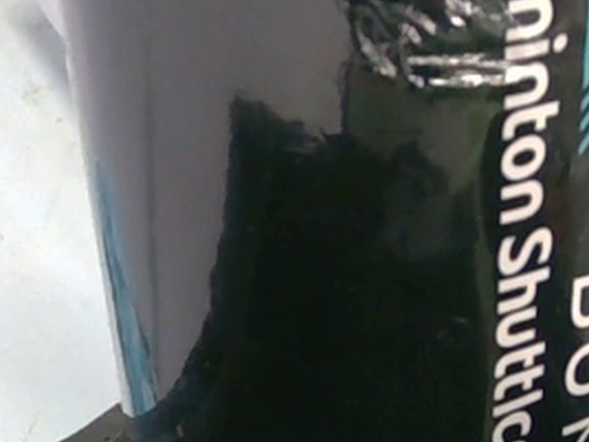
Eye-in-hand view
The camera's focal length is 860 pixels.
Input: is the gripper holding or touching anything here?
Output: i can't tell for sure, since no gripper fingers are clearly visible, though a black printed package is right up close to the camera.
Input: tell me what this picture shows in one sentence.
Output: it's a close-up of a shiny black package with white sideways lettering, with a greyish surface with a blue edge on the left and a pale background behind it.
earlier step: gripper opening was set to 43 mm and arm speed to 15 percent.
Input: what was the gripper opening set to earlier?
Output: the gripper opening was set to 43 mm.
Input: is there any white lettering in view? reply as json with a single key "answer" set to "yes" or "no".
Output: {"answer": "yes"}
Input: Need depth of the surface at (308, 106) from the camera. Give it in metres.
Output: 0.069 m
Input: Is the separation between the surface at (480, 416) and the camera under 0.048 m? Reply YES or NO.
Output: NO
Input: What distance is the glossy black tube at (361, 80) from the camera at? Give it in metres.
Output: 0.067 m
